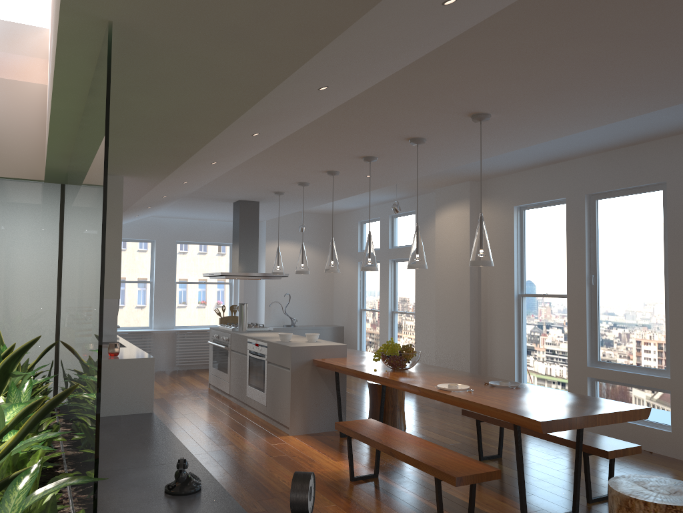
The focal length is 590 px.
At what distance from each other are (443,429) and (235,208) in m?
3.94

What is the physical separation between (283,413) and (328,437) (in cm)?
52

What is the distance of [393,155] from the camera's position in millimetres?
5088

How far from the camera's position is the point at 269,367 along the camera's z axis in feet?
19.9

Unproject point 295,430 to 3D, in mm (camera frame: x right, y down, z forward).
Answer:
(-437, 1637, 5572)

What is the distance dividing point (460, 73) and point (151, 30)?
1700mm

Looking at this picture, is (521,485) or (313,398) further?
(313,398)

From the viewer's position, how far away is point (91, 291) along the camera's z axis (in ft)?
7.21

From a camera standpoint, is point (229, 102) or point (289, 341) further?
point (289, 341)

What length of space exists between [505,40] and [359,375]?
3010 mm

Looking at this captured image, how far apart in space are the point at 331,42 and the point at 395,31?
289 mm

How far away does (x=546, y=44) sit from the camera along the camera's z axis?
275 cm

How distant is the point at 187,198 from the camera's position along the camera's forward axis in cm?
761

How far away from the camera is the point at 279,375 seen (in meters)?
5.84

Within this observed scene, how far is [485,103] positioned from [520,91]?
0.27m

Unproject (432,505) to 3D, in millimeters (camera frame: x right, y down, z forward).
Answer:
(583, 1596, 3789)

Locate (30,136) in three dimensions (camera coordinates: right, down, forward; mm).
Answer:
(-2613, -1006, 4968)

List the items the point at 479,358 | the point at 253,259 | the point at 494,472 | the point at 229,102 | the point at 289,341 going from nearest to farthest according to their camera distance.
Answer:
the point at 229,102
the point at 494,472
the point at 289,341
the point at 479,358
the point at 253,259

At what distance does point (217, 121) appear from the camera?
315 cm

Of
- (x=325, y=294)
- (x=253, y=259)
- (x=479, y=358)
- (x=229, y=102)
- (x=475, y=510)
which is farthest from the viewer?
(x=325, y=294)

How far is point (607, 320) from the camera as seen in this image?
565cm

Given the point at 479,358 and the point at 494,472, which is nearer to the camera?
the point at 494,472

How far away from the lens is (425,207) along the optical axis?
8.22 meters
